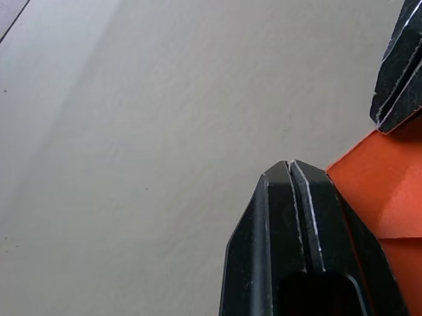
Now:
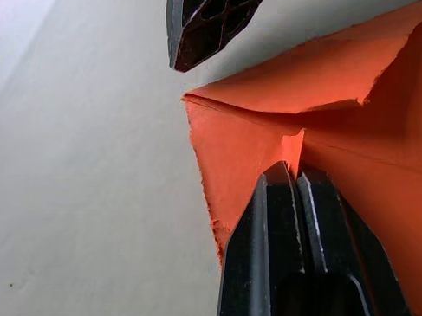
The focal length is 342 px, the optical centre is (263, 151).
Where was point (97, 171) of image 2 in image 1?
[192, 249]
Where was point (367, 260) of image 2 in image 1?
on the gripper
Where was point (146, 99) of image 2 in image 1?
[253, 150]
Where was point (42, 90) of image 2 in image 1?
[95, 109]
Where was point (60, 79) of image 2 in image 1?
[118, 96]
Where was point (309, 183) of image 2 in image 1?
on the gripper
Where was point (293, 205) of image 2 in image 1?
on the gripper
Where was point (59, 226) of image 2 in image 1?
out of view
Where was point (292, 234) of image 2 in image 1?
on the gripper
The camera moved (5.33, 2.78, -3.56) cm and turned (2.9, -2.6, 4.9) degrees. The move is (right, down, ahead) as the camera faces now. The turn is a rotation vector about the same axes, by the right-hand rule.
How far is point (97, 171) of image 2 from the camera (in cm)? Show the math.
Match in image 1: (192, 249)
Lens distortion: small
Corrected for the turn = (192, 249) rotated by (-2.9, 2.6, -4.9) degrees = (216, 272)
Shift in x = 216 - 97 = 119 px
Pixels from centre = 216 - 263 = -47 px
Depth = (focal length · move right - pixels from centre · move ahead) / shift = (342 · 5.33 - (-47) · (-3.56)) / 119 = (1822.86 - 167.32) / 119 = 1655.54 / 119 = 13.9 cm
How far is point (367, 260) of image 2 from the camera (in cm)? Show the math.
Match in image 1: it moves with the camera, so can't triangulate
Depth by eye ≈ 6.3 cm
